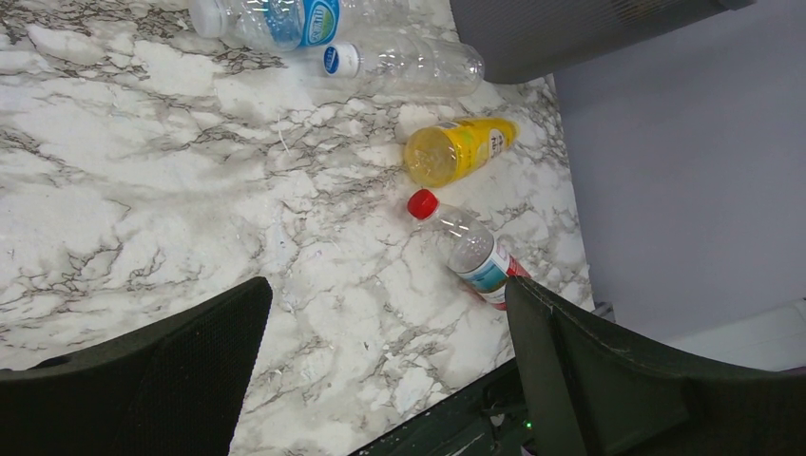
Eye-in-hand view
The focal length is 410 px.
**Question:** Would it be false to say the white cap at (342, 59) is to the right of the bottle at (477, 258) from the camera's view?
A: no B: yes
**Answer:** B

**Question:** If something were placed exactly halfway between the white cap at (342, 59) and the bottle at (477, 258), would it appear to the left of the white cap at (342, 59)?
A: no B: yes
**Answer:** A

